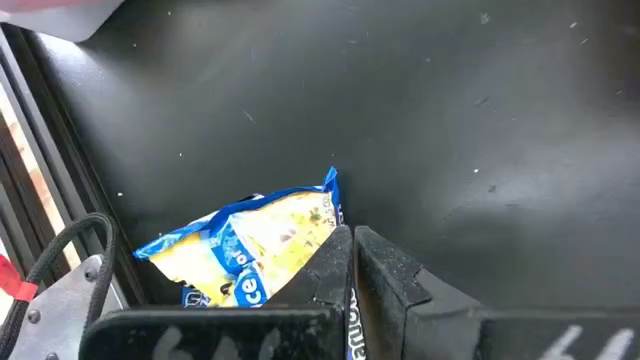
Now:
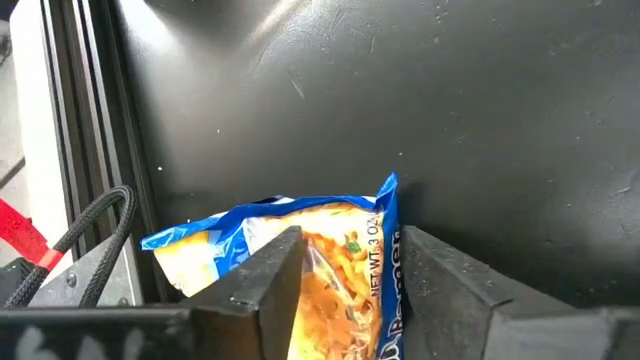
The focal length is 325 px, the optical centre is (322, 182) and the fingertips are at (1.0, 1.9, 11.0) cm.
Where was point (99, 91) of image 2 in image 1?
[42, 135]
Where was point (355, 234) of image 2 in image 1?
[316, 208]
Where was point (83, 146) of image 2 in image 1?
[19, 195]
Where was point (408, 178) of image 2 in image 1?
[340, 170]
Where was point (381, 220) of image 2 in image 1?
[330, 197]
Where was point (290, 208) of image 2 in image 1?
[265, 201]
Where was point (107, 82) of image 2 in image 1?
[48, 124]
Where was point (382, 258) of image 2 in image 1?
[335, 220]
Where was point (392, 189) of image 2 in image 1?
[334, 177]
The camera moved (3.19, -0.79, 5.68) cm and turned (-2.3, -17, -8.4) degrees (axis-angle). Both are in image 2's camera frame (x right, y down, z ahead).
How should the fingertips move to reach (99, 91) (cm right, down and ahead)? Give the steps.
Same point in image 1: (42, 135)
Lens distortion: small
Corrected for the turn = (42, 135) rotated by (2.3, 17, 8.4) degrees = (186, 103)
Disparity in x = 186 - 99 = 87 px
Pixels from centre = 186 - 322 = -136 px
Depth = (focal length * move right - pixels from centre * move ahead) / disparity = (325 * 3.19 - (-136) * 5.68) / 87 = (1036.75 - (-772.48)) / 87 = 1809.23 / 87 = 20.8 cm
Right of the camera ≈ -14.5 cm
Down from the camera ≈ -5.9 cm
From the fingertips = (right, down, depth) - fingertips = (-14.5, -5.9, 20.8) - (1.0, 1.9, 11.0) = (-15.5, -7.8, 9.8) cm
If I closed now, would that point be between the fingertips? no
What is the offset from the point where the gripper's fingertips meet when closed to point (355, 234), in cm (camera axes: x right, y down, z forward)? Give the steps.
Same point in image 1: (316, 208)
Lens distortion: small
Corrected for the turn = (316, 208) rotated by (2.3, 17, 8.4) degrees = (411, 202)
Disparity in x = 411 - 355 = 56 px
Pixels from centre = 411 - 322 = 89 px
Depth = (focal length * move right - pixels from centre * move ahead) / disparity = (325 * 3.19 - 89 * 5.68) / 56 = (1036.75 - 505.52) / 56 = 531.23 / 56 = 9.5 cm
Right of the camera = (x - centre x) * depth / focal length = (355 - 322) * 9.5 / 325 = 1.0 cm
Down from the camera = (y - centre y) * depth / focal length = (234 - 182) * 9.5 / 325 = 1.5 cm
From the fingertips = (right, down, depth) - fingertips = (1.0, 1.5, 9.5) - (1.0, 1.9, 11.0) = (0.0, -0.4, -1.5) cm
If I closed now, would that point be between the fingertips? yes
